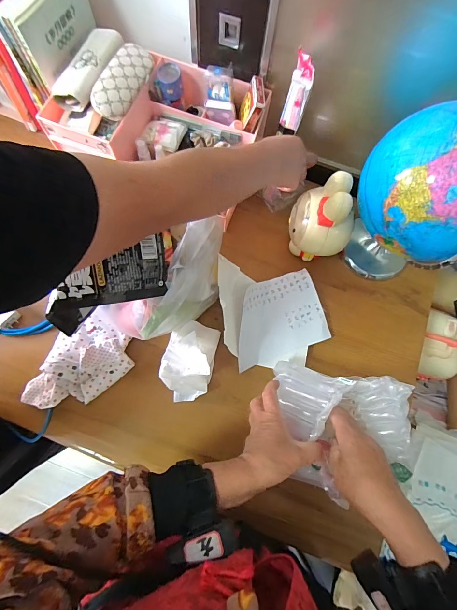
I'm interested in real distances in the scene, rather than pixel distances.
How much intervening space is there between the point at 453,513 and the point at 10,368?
927 mm

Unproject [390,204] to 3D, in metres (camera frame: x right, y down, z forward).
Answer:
(0.228, -0.142, 0.438)

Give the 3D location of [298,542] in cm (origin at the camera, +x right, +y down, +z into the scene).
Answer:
(12.2, 41.3, 54.4)

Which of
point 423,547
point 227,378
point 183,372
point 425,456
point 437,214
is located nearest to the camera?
point 423,547

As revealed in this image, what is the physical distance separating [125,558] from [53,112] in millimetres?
684

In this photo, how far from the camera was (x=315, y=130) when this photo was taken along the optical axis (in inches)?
26.35

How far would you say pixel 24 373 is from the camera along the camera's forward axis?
0.616 meters

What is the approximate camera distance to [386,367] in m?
0.592

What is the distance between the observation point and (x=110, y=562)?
289 mm

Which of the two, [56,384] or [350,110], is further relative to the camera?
[350,110]

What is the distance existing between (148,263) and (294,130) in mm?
346

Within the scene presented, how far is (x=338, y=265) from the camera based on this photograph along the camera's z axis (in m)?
0.658

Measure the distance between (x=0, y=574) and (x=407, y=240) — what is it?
0.567m

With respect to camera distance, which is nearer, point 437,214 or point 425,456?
point 437,214

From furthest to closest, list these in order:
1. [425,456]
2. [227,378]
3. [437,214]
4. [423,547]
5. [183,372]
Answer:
[425,456] → [227,378] → [183,372] → [437,214] → [423,547]

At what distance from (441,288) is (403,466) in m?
0.571

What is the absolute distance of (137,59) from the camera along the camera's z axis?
558 millimetres

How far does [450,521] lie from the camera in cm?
62.8

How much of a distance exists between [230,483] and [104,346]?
324mm

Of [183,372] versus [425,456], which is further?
[425,456]

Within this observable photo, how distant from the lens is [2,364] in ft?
1.944

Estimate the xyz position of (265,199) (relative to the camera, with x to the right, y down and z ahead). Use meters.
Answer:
(0.081, -0.226, 0.671)

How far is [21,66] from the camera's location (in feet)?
1.857
